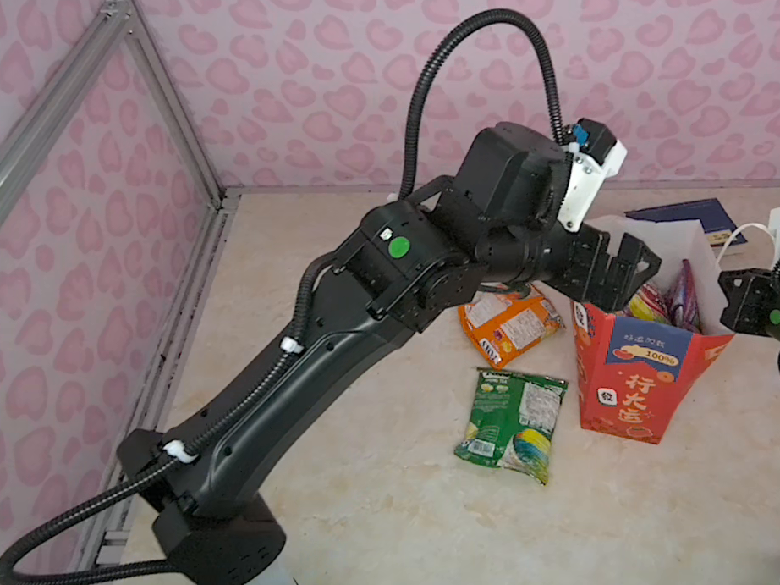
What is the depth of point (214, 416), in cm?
42.0
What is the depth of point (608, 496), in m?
0.86
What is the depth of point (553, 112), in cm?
51.8
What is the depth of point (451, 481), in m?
0.87
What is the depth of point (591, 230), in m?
0.53
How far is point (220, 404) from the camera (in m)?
0.42
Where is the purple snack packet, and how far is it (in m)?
(683, 306), 0.843 m
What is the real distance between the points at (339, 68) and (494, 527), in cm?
75.3
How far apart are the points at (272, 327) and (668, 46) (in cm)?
79.7
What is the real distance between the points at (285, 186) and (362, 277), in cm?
88.8
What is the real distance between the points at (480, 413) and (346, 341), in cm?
53.3
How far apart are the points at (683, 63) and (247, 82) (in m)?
0.74
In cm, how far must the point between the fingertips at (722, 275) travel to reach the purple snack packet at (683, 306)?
9.3
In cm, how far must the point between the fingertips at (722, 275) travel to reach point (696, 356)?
10.4
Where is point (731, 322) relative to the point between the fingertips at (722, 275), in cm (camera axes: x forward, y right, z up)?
-9.8, -2.7, -4.4
